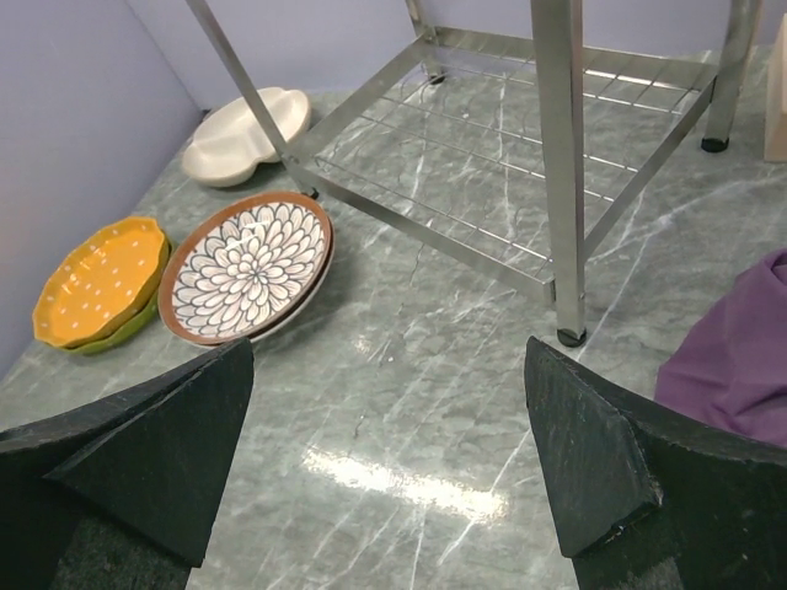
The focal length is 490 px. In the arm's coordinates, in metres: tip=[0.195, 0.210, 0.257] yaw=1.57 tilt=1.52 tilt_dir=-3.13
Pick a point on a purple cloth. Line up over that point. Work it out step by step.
Purple cloth: pixel (726, 377)
Where the gripper would land: (516, 522)
Offset right in the image ≈ 0.154 m
Offset up in the image ≈ 0.073 m
Image right, in the arm's axes = (cos(yaw), sin(yaw)) = (cos(1.57), sin(1.57)) = (0.001, 1.000)
Image up, in the arm's axes = (-sin(yaw), cos(yaw)) = (-1.000, 0.001)
Move = offset right × image right + offset up × image up = 0.154 × (0.001, 1.000) + 0.073 × (-1.000, 0.001) = (-0.073, 0.154) m
Target = tip + move = (0.195, 0.210) + (-0.073, 0.154) = (0.122, 0.364) m
Length of the move = √((-0.073)² + 0.154²) = 0.170 m
Lined up before the move (within 0.02 m)? 0.170 ≥ 0.02, so no
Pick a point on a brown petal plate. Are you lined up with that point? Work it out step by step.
Brown petal plate: pixel (250, 264)
Where the gripper would land: (516, 522)
Offset right in the image ≈ -0.263 m
Offset up in the image ≈ 0.287 m
Image right, in the arm's axes = (cos(yaw), sin(yaw)) = (cos(1.57), sin(1.57)) = (0.001, 1.000)
Image up, in the arm's axes = (-sin(yaw), cos(yaw)) = (-1.000, 0.001)
Move = offset right × image right + offset up × image up = -0.263 × (0.001, 1.000) + 0.287 × (-1.000, 0.001) = (-0.287, -0.263) m
Target = tip + move = (0.195, 0.210) + (-0.287, -0.263) = (-0.092, -0.053) m
Length of the move = √((-0.287)² + (-0.263)²) = 0.389 m
Lined up (within 0.02 m)? 0.389 ≥ 0.02, so no
